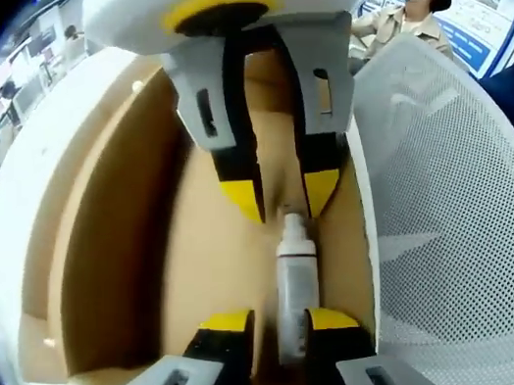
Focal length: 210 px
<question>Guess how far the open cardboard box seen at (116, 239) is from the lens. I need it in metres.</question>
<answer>I'd estimate 0.111 m.</answer>
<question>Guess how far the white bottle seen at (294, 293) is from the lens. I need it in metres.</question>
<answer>I'd estimate 0.125 m.</answer>
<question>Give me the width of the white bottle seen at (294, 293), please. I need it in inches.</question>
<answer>Approximately 1.0 in.</answer>
